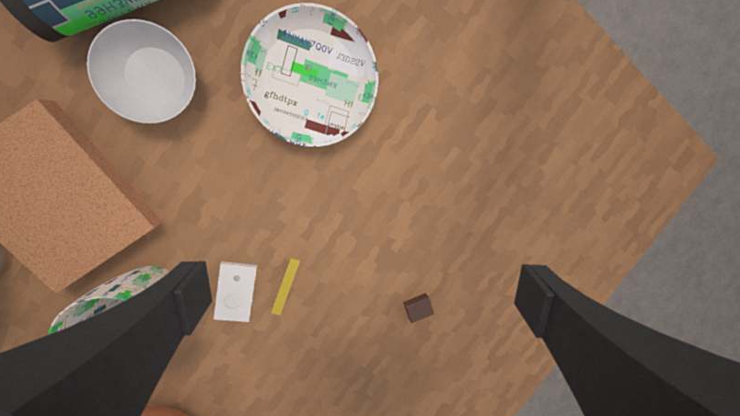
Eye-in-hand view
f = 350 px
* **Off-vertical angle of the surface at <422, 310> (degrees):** 90
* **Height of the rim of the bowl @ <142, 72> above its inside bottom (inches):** 1.2
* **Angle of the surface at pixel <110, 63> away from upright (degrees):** 36
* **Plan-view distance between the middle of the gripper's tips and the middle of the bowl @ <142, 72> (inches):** 7.5
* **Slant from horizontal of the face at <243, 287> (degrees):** 0
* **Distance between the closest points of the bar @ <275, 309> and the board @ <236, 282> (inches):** 1.0
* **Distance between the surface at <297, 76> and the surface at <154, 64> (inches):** 5.8
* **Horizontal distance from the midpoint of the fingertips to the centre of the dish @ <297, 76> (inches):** 3.8
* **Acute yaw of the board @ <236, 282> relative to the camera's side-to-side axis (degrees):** 79
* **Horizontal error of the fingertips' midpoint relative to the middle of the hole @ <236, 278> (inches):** 6.7
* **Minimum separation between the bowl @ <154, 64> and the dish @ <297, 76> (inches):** 1.7
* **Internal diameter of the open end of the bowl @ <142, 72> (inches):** 3.7
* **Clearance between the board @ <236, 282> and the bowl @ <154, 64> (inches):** 6.9
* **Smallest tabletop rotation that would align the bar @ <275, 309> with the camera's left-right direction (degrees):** 68
